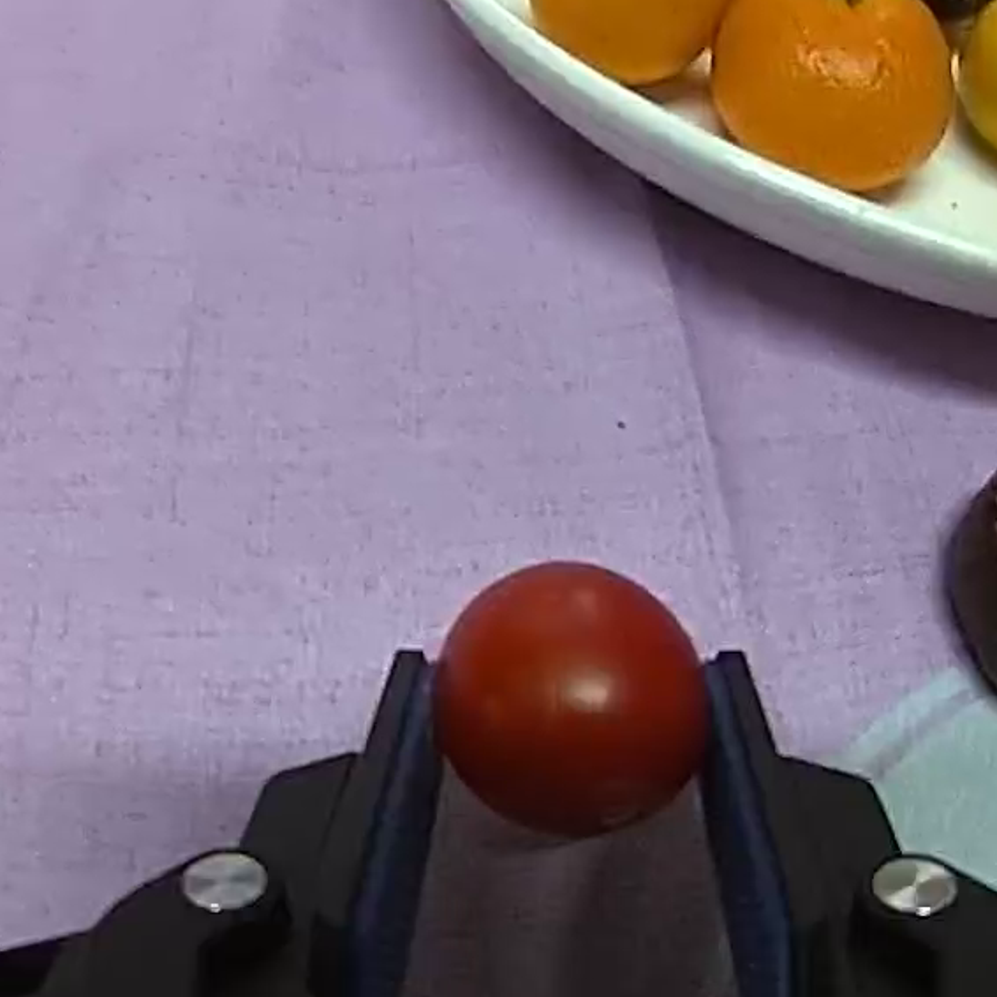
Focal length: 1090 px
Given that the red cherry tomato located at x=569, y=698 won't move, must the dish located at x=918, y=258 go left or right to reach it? left
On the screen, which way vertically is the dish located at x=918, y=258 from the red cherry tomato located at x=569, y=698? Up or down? up
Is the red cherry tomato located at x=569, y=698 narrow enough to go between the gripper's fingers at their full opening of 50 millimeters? yes
